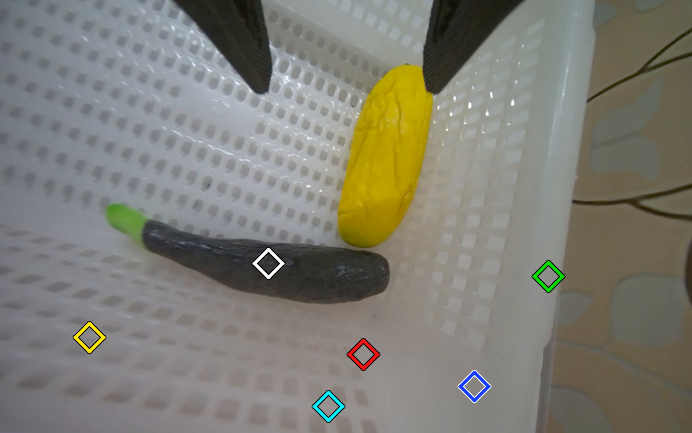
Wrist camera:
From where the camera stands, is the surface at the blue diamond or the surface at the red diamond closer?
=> surface at the blue diamond
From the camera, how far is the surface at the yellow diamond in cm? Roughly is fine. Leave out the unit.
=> 9
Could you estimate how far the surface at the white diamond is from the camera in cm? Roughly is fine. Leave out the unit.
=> 14
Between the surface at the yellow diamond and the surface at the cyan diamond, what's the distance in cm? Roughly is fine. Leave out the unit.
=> 10
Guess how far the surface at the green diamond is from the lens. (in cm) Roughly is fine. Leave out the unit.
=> 10
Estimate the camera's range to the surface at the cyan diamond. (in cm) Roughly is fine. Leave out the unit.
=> 10
